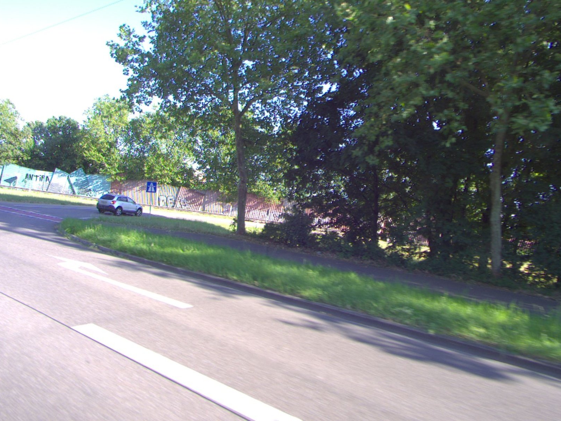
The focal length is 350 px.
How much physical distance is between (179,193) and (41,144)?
2960 cm

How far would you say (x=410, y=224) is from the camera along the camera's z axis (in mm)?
14035

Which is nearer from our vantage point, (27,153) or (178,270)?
(178,270)

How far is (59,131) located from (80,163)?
8.54 metres

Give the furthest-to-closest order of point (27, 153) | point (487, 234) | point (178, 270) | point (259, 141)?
point (27, 153), point (259, 141), point (487, 234), point (178, 270)

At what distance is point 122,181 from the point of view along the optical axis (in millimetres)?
61564

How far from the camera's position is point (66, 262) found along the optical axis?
7.88 meters

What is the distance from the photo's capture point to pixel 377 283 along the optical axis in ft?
29.6

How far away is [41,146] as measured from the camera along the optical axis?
65.8 metres

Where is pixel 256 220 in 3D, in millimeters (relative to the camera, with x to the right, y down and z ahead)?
(-3954, 1616, 58400)

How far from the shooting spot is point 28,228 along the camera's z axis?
1371 cm

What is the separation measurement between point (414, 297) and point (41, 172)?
2905 inches

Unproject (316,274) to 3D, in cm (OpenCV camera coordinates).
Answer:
(93, 159, 882)

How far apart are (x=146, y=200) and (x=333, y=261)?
5388 centimetres

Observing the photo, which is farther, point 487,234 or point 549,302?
point 487,234

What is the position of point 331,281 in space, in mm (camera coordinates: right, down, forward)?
(1144, 1529, 7671)

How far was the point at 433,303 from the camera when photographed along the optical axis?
662 cm

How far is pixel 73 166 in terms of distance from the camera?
63957 millimetres

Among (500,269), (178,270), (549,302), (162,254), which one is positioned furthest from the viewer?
(500,269)

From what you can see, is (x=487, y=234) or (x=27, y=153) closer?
(x=487, y=234)

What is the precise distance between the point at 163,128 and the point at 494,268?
16.2 m

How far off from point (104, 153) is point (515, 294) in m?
64.3

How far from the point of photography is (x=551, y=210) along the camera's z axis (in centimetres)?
1076
